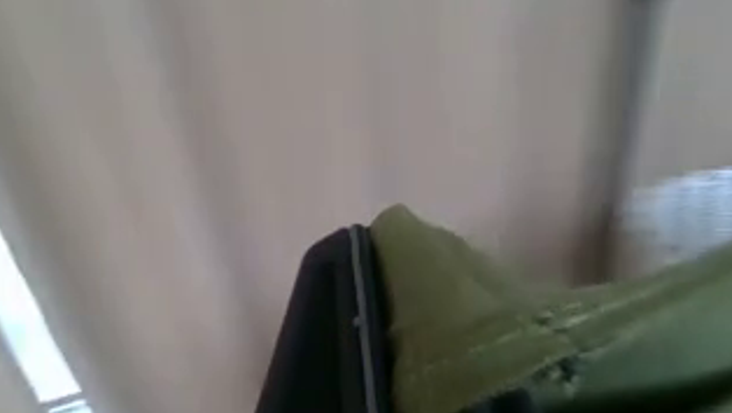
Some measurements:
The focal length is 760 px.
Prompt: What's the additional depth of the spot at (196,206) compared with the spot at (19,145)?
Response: The additional distance from the camera to the spot at (196,206), beyond the spot at (19,145), is 10.4 cm.

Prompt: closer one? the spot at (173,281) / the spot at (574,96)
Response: The spot at (173,281) and the spot at (574,96) differ in depth, and the closer of them is the spot at (173,281).

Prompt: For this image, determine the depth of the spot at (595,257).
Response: The estimated depth of the spot at (595,257) from the camera is 119.6 cm.

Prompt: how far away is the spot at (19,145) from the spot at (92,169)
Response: From the spot at (92,169) to the spot at (19,145) it is 9.0 cm.

